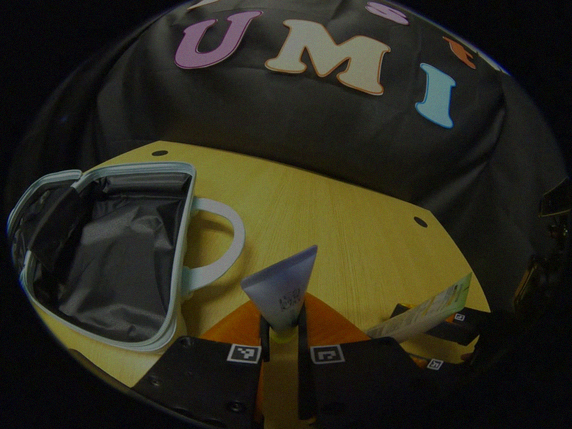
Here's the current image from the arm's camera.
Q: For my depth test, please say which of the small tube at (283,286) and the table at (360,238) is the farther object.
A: the table
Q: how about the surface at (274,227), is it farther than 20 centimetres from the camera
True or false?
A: true
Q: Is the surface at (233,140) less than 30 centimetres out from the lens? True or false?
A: false
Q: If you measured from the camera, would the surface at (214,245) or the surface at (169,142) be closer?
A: the surface at (214,245)
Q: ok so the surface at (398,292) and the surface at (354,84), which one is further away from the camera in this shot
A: the surface at (354,84)
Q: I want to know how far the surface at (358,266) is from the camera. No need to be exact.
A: 28 centimetres
